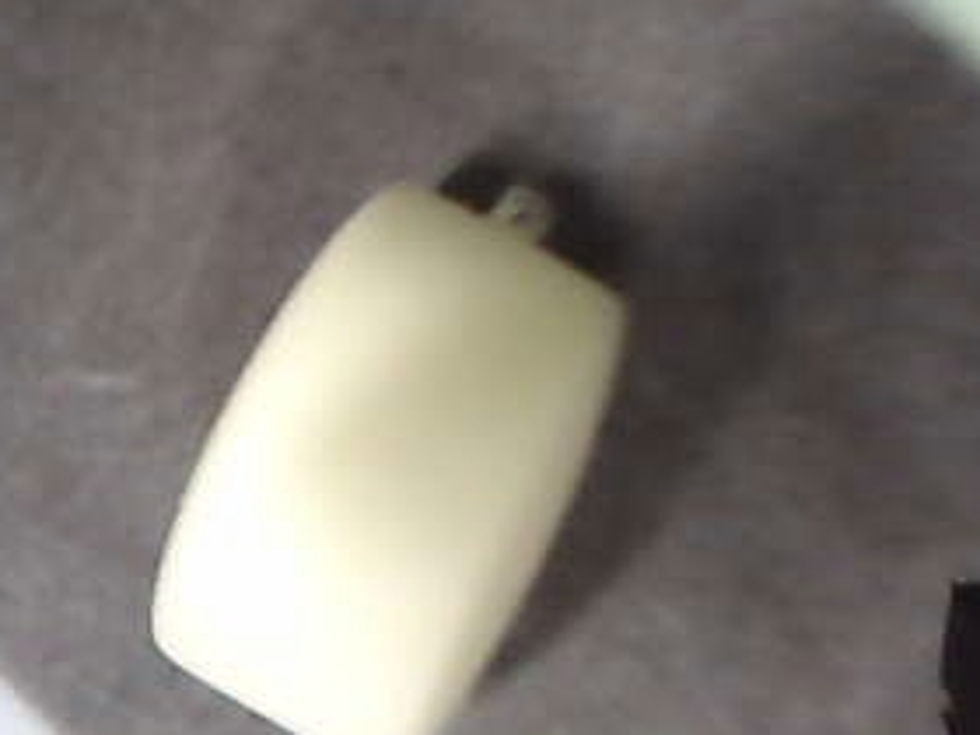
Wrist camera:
Length of the smooth cream block seen at <400, 435> (longest side)? Reply in plain English.
=> It's 6.0 centimetres long.
Could you tell me the width of the smooth cream block seen at <400, 435>? Reply in plain English.
=> The smooth cream block seen at <400, 435>: about 3.6 centimetres.
How far away does the smooth cream block seen at <400, 435> sit from the point where this was shot? Reply in plain English.
=> 15.9 centimetres from the camera.
